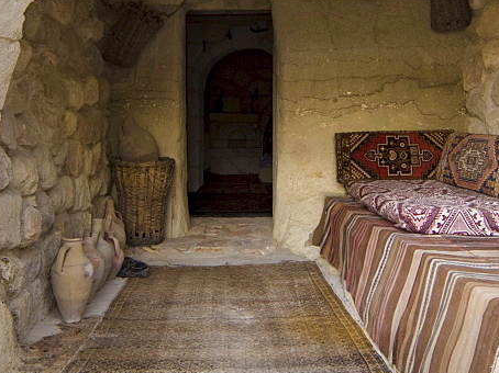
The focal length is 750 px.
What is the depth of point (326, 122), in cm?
508.7
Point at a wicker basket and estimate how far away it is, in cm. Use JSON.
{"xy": [144, 198], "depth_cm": 496.1}
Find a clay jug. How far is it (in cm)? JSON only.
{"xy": [71, 280], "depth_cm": 357.3}
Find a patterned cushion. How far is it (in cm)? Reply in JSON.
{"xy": [451, 210], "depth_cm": 353.3}
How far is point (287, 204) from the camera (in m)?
5.076
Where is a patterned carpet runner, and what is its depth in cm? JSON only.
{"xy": [226, 335], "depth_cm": 340.9}
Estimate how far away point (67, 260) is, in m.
3.605
